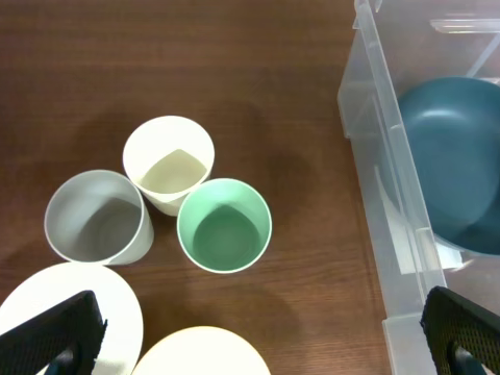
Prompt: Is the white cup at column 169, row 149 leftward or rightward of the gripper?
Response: Left, judging by the image.

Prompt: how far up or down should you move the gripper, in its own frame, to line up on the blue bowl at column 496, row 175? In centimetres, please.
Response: The TCP, moving up or down in the end effector's frame to center on the blue bowl at column 496, row 175, needs to go 8.5 cm down.

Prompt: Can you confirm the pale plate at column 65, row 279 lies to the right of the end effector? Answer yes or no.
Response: no

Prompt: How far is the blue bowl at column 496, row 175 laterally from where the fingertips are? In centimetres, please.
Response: It's 26.6 cm to the right.

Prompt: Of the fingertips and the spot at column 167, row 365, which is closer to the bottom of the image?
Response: The spot at column 167, row 365 is nearer the bottom of the image than the fingertips.

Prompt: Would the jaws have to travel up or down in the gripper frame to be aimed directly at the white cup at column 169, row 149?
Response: In the tool frame, the vertical direction toward the white cup at column 169, row 149 is down.

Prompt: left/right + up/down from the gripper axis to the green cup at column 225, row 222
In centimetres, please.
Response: Shift 4.2 cm to the left and 11.4 cm down.

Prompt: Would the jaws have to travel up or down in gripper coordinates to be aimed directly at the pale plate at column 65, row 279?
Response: Move down.

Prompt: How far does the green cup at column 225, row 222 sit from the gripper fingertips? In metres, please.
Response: Roughly 0.260 m.

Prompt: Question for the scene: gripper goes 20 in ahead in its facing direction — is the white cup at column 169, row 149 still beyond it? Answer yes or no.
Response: no

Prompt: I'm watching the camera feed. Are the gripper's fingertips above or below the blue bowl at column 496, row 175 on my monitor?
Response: The gripper's fingertips appear below the blue bowl at column 496, row 175 in the picture.

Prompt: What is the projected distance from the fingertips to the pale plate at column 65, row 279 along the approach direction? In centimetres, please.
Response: Close to 15.4 cm.

